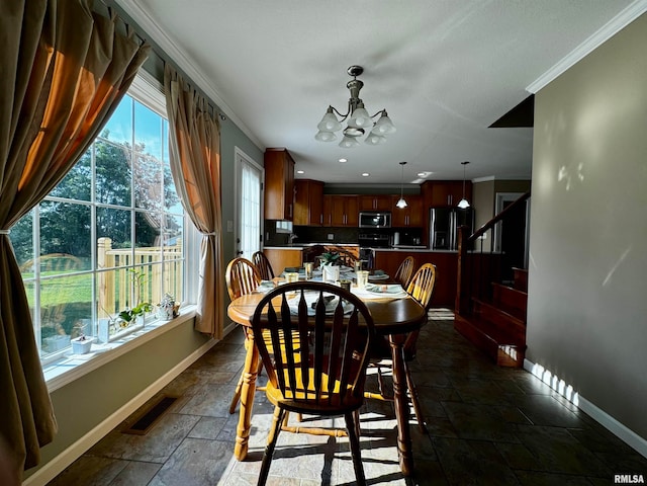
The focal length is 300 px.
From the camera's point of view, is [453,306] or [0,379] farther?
[453,306]

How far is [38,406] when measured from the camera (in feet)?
3.69

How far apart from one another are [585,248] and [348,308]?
168 centimetres

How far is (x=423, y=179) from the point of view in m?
6.65

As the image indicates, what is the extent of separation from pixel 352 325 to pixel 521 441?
132 cm

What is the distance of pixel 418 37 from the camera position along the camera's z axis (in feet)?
6.21

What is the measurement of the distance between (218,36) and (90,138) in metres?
1.12

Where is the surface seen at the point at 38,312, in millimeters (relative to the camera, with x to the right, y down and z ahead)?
(-1281, 312, 1346)

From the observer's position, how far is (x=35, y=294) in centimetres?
133

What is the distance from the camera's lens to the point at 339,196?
23.2 feet

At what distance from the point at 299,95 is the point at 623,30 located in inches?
85.8

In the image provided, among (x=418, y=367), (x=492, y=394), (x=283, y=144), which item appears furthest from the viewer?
(x=283, y=144)

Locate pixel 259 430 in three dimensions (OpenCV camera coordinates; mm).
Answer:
(-362, 1057, 1686)

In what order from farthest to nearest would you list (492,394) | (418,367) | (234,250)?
(234,250)
(418,367)
(492,394)

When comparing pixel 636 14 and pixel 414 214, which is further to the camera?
pixel 414 214

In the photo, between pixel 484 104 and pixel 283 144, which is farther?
pixel 283 144

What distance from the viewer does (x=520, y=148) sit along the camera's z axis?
13.8ft

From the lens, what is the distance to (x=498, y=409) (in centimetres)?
193

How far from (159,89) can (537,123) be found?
292 centimetres

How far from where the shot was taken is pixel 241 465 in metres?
1.42

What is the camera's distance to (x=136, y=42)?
170cm

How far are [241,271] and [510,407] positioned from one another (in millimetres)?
1999

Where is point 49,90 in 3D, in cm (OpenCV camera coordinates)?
(-107, -59, 116)
